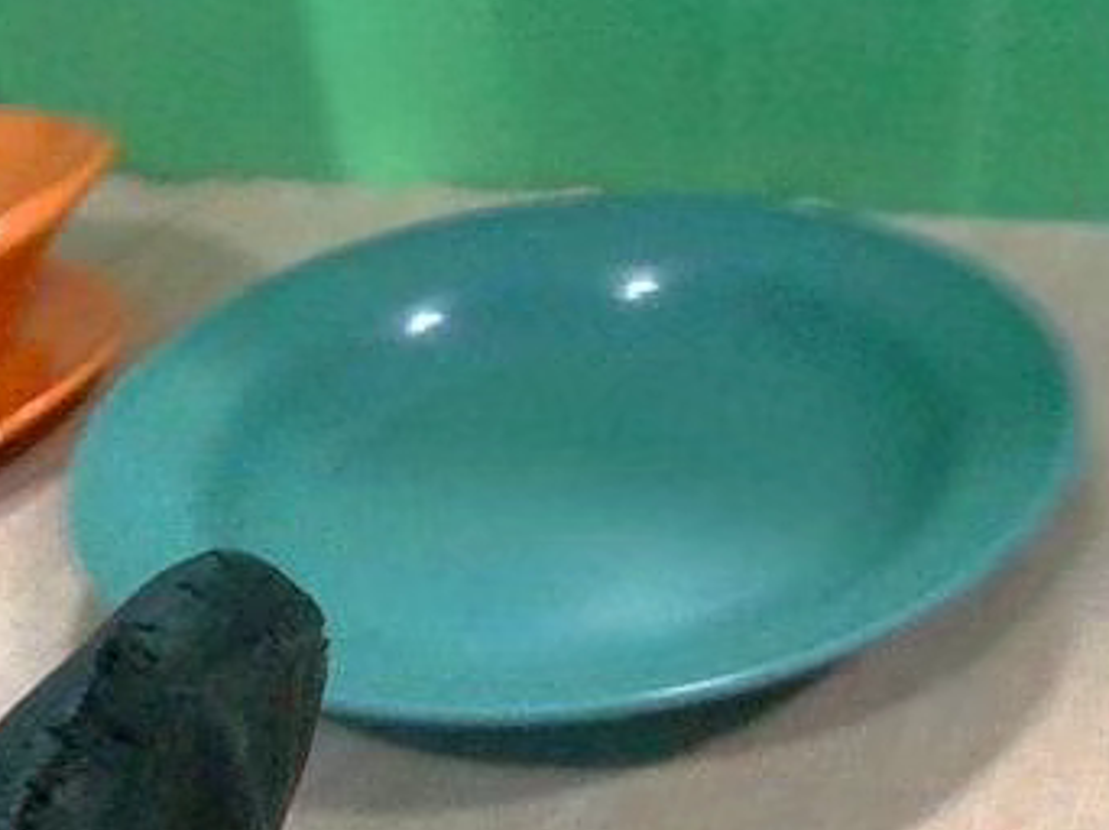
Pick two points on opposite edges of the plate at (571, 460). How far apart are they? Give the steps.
Real span ~ 21.2 cm
Edges: (74, 523), (1071, 398)
Apparent span = sqrt((1071 - 74)**2 + (523 - 398)**2) = 1005 px
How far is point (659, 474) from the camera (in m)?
0.309
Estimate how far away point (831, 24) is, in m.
0.405
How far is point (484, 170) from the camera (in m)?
0.478
